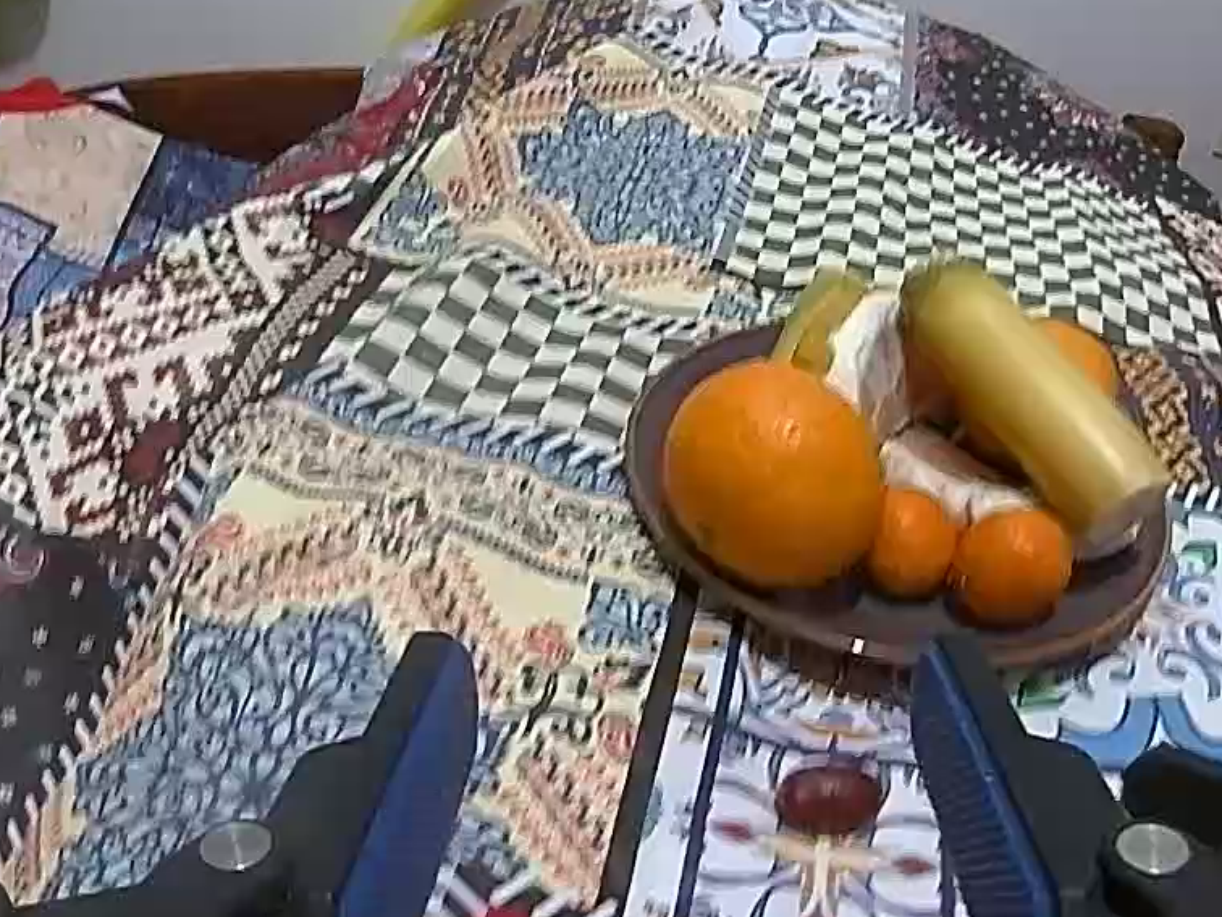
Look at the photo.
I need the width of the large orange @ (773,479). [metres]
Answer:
Something like 0.067 metres.
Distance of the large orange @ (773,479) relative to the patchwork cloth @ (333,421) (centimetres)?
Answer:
It's about 15.8 centimetres.
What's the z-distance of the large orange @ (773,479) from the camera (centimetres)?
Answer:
The large orange @ (773,479) sits about 26.3 centimetres away.
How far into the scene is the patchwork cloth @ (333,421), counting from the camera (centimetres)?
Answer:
32.5 centimetres.
